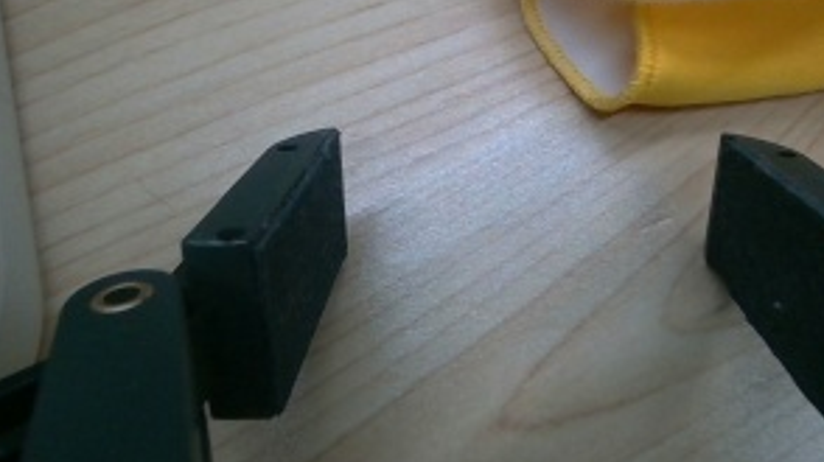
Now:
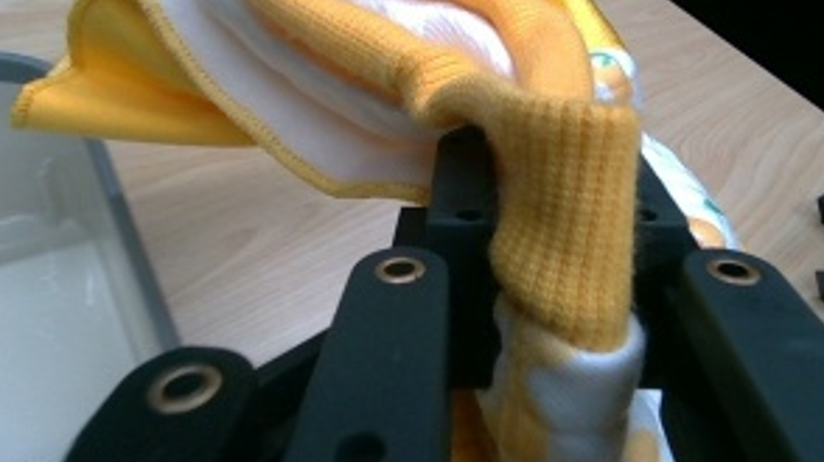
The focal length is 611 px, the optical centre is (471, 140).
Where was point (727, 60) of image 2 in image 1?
out of view
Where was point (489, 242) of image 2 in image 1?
moved
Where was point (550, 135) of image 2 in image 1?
moved
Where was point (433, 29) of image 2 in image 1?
out of view
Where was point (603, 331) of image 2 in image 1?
out of view
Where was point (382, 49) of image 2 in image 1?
out of view
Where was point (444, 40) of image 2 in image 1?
out of view
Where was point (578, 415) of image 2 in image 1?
out of view
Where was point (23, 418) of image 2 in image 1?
out of view
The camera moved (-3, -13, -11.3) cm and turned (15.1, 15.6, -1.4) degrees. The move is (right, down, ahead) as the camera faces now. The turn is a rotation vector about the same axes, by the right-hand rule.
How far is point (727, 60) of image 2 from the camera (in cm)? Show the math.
Same point in image 1: out of view, so can't triangulate
Estimated depth ≈ 54.0 cm
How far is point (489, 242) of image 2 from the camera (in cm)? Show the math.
Same point in image 1: it moved, so can't triangulate
Estimated depth ≈ 7.9 cm
